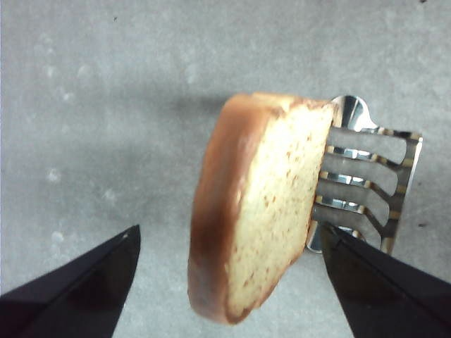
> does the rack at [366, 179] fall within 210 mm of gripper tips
yes
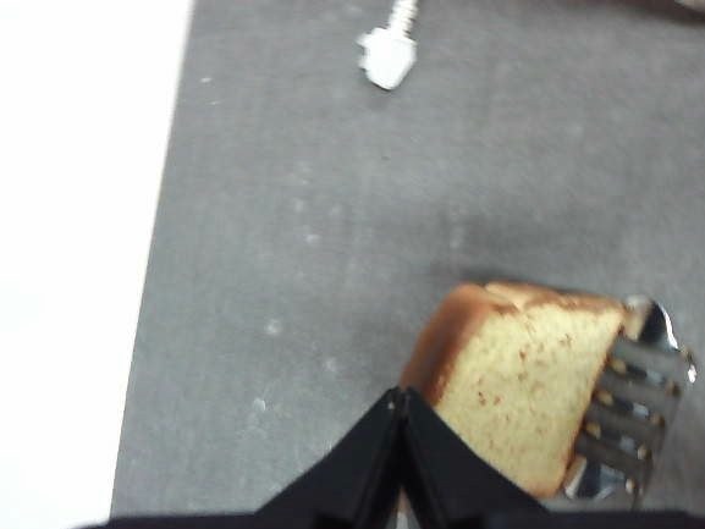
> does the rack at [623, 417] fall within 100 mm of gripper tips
no
